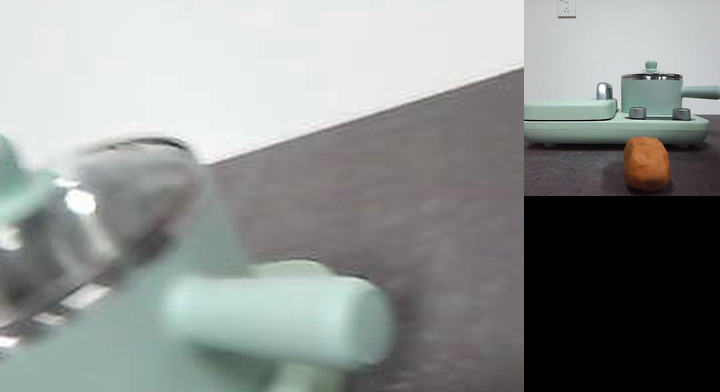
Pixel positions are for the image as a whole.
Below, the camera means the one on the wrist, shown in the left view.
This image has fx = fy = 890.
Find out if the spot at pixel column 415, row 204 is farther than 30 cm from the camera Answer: yes
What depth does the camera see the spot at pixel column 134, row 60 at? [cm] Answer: roughly 78.7 cm
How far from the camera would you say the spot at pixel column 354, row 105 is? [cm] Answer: roughly 76.1 cm
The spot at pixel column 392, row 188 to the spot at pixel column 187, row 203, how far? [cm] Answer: roughly 29.6 cm
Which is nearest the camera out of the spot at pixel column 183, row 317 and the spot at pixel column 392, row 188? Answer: the spot at pixel column 183, row 317
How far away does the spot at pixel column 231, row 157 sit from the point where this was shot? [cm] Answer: roughly 80.2 cm
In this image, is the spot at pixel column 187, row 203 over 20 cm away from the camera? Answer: yes
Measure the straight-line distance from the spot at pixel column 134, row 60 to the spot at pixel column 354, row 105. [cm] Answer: roughly 19.2 cm
